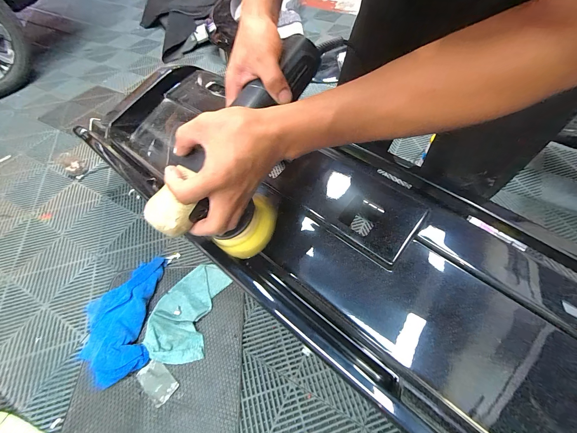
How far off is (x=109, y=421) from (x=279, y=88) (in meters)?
0.875

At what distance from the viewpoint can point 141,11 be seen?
6.673ft

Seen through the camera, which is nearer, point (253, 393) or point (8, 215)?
point (253, 393)

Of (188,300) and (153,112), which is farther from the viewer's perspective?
(188,300)

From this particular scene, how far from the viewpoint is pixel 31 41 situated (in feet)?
4.847

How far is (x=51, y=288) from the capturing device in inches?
33.15

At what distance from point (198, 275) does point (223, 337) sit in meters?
0.212

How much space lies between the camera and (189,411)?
65.5 cm

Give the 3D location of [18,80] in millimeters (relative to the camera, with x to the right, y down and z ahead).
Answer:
(-1524, -765, 1444)

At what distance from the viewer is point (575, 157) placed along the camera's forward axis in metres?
1.156

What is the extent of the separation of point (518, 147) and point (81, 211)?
1329mm

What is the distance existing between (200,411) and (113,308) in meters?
0.393

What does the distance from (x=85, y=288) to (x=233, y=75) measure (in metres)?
0.893

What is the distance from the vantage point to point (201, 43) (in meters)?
1.698

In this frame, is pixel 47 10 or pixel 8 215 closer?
pixel 8 215

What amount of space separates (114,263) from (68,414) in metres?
0.415

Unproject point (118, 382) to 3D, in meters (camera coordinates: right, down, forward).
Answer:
(-0.454, 0.443, 0.683)

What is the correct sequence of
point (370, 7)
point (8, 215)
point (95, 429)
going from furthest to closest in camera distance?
1. point (8, 215)
2. point (95, 429)
3. point (370, 7)

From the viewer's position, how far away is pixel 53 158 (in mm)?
1144

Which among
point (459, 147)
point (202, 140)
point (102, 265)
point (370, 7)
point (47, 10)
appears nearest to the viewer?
point (202, 140)

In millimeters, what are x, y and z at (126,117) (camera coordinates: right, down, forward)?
(-390, -238, 616)

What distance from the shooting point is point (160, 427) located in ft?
2.089

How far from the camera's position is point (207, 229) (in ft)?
0.907
